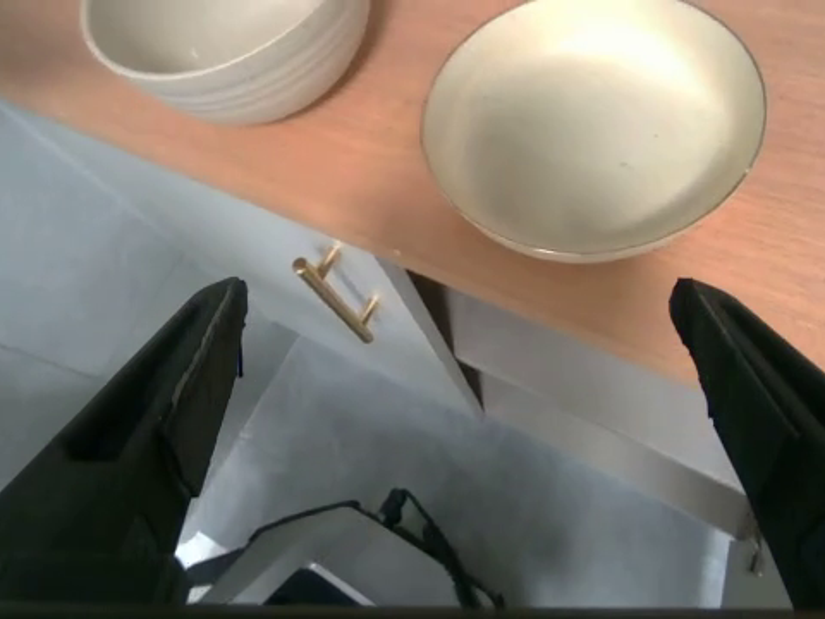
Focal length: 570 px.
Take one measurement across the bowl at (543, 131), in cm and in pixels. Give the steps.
True size ≈ 13.7 cm
Endpoints: (421, 131), (762, 131)
Size in the image = 762 - 421 = 341 px
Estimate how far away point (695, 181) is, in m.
0.240
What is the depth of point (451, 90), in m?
0.267
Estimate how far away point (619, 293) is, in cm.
22.5
